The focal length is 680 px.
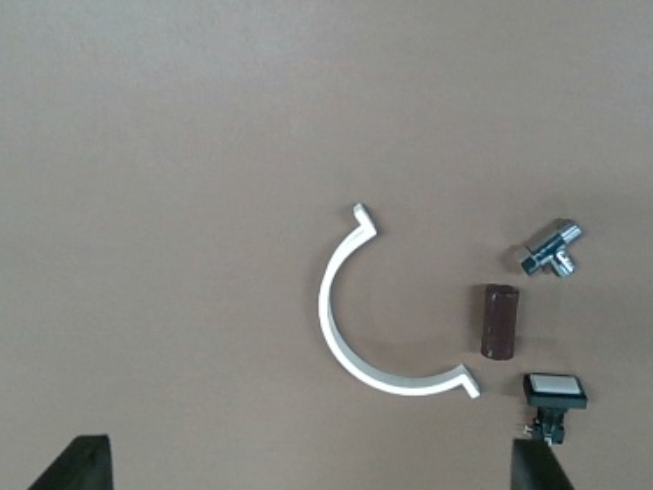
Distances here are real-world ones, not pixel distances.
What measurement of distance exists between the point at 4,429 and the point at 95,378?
0.369 ft

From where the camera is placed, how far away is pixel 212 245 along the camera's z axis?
2.034ft

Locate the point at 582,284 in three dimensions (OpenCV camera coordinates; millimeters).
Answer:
(227, 35, 593)

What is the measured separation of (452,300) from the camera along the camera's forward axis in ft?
1.996

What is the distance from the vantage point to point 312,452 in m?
0.656

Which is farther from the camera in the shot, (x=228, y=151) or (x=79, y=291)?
(x=79, y=291)

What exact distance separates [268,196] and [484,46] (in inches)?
8.88

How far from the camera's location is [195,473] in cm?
67.4

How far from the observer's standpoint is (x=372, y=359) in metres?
0.630

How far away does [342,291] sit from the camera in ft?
2.025

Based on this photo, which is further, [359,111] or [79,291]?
[79,291]

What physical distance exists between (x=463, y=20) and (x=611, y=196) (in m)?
0.198

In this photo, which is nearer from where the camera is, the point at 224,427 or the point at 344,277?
the point at 344,277

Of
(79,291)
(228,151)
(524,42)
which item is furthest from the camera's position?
(79,291)

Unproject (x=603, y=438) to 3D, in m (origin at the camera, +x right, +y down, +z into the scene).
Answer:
(0.257, 0.179, 0.624)

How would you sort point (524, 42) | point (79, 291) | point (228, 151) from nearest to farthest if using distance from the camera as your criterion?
point (524, 42), point (228, 151), point (79, 291)

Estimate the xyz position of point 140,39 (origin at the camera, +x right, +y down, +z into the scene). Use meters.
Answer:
(-0.160, -0.178, 0.584)

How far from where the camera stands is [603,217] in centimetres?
57.8

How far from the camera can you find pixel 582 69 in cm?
55.3

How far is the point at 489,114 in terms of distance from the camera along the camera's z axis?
0.569 meters

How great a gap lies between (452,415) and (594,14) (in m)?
0.375

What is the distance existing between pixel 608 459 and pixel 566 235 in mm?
225

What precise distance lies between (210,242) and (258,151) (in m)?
0.094
